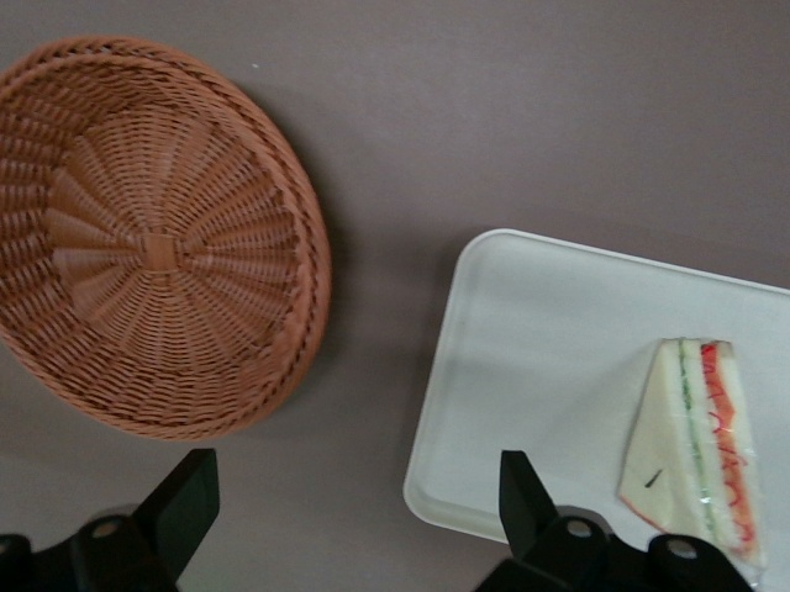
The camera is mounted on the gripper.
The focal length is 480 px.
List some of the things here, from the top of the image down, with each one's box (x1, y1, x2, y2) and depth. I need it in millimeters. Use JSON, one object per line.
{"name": "brown wicker basket", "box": [0, 37, 330, 440], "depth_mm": 383}
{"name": "white plastic tray", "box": [404, 231, 790, 591], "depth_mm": 369}
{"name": "wrapped sandwich", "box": [620, 339, 767, 575], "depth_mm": 308}

